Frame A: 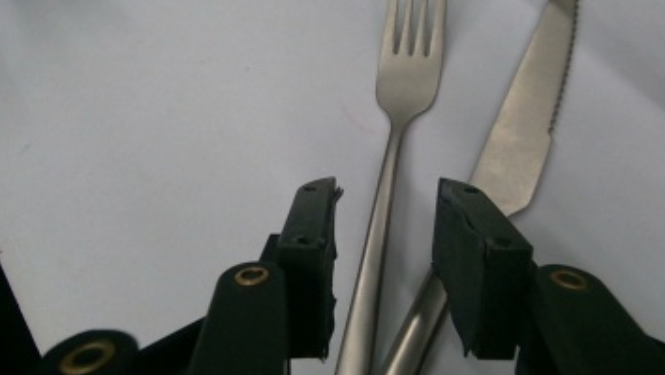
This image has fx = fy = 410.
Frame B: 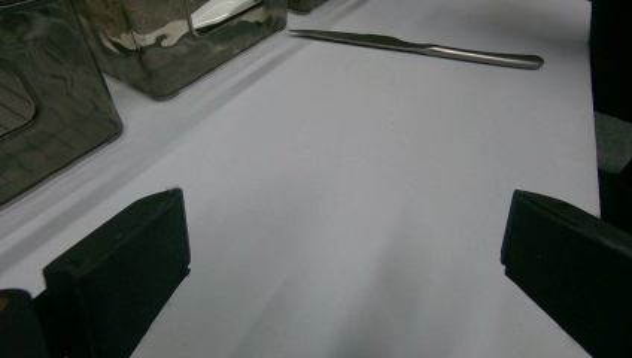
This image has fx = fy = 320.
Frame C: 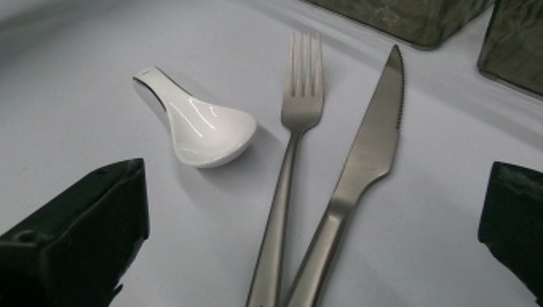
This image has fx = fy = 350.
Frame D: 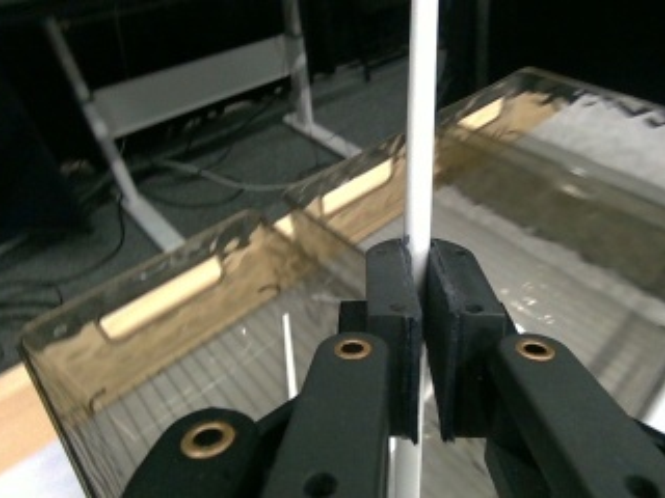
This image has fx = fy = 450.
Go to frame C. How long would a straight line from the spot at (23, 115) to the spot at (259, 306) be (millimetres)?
227 mm

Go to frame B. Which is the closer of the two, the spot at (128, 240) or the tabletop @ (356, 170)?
the spot at (128, 240)

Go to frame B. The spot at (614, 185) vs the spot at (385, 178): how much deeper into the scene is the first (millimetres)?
98 mm

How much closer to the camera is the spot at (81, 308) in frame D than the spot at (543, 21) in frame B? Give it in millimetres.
85 mm

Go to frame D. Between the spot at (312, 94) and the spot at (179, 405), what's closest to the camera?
the spot at (179, 405)

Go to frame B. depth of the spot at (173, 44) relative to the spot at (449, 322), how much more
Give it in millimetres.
58 mm

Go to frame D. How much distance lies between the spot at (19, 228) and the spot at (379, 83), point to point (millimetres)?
1645 mm

